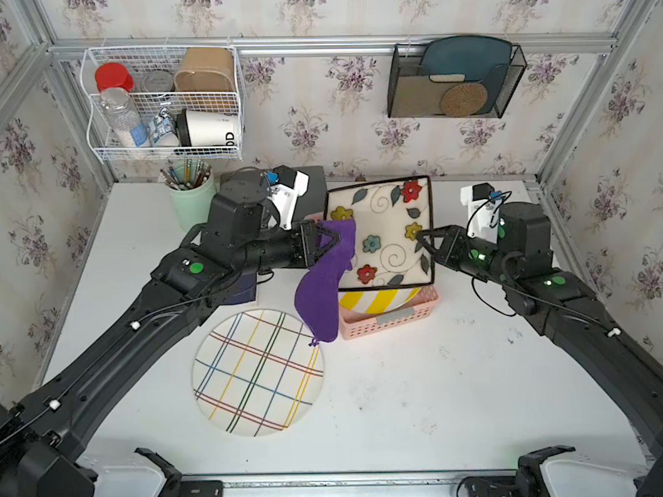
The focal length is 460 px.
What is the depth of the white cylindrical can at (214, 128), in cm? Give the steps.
Endpoints: (187, 128), (241, 128)
Physical span ≈ 11.2 cm
Span in pixels = 241 - 187 = 54 px
Depth = focal length × physical span / span in pixels = 460 × 11.2 / 54 = 95.4 cm
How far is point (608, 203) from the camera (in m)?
1.040
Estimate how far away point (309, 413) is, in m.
0.843
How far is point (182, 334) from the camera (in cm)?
51.0
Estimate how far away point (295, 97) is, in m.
1.097
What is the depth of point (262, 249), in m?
0.604
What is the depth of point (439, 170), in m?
1.262
